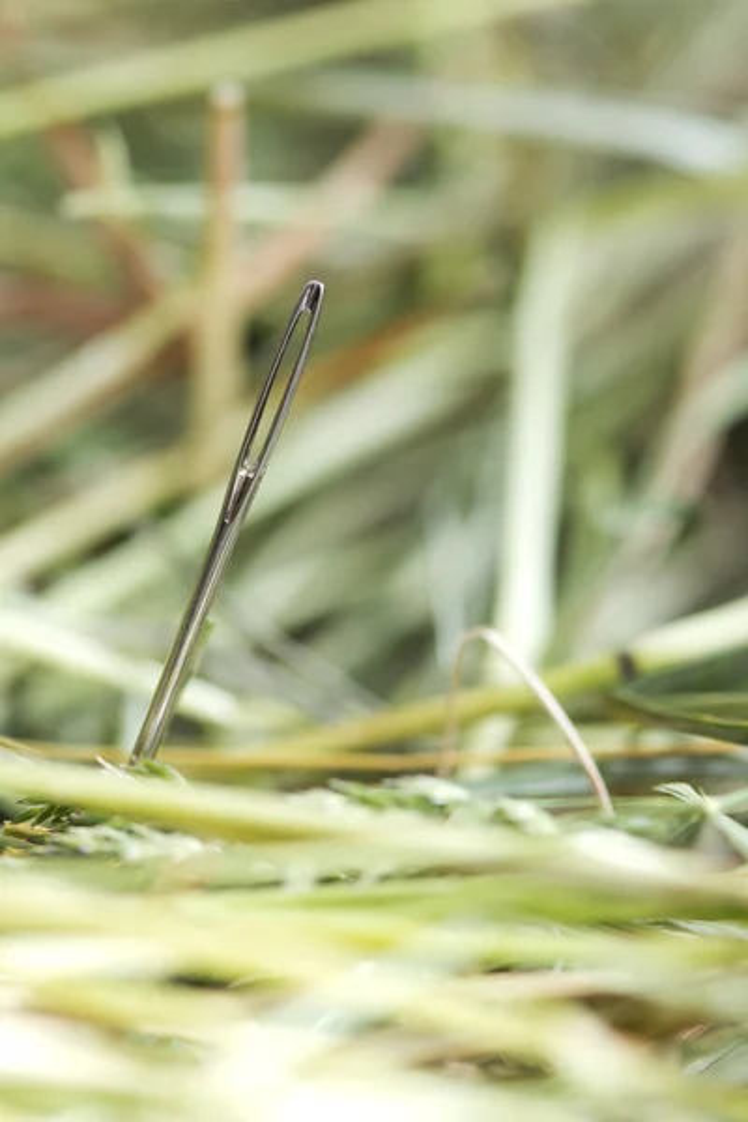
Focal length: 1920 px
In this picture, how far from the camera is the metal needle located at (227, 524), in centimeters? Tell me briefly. About 11.2 centimetres.
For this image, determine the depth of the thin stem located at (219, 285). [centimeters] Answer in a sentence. It's roughly 17.1 centimetres from the lens.
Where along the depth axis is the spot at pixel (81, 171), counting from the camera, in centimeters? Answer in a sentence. It's 18.2 centimetres away.
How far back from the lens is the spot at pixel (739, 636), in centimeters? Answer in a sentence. That's 13.6 centimetres.
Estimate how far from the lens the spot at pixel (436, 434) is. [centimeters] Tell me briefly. Roughly 19.3 centimetres from the viewpoint.
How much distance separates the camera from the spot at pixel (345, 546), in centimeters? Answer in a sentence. Its depth is about 18.5 centimetres.
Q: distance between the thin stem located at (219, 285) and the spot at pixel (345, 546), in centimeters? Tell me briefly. Just about 2.9 centimetres.
